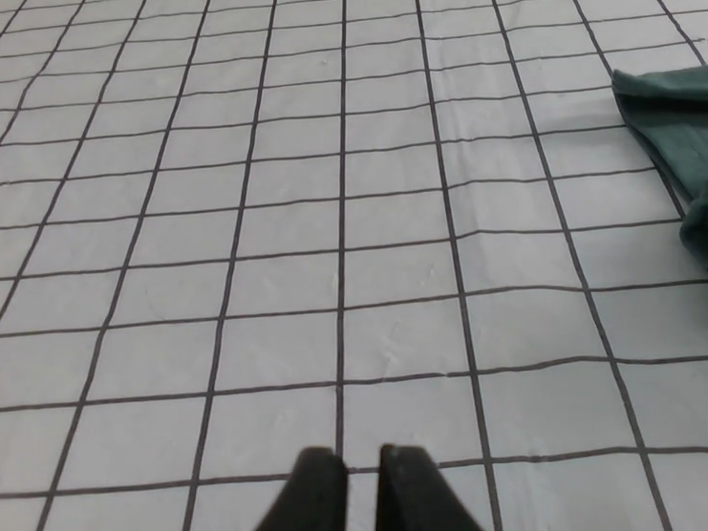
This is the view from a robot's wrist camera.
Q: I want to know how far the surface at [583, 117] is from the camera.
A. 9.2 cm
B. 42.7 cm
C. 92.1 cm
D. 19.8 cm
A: B
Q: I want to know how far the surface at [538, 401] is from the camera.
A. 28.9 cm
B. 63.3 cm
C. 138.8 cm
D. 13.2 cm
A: A
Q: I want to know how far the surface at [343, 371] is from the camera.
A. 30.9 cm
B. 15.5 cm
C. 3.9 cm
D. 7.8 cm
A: A
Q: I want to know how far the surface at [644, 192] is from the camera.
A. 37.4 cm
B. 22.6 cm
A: A
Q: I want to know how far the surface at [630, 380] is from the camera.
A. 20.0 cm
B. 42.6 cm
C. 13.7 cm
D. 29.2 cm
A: D
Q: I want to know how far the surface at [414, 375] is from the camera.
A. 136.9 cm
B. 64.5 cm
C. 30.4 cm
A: C
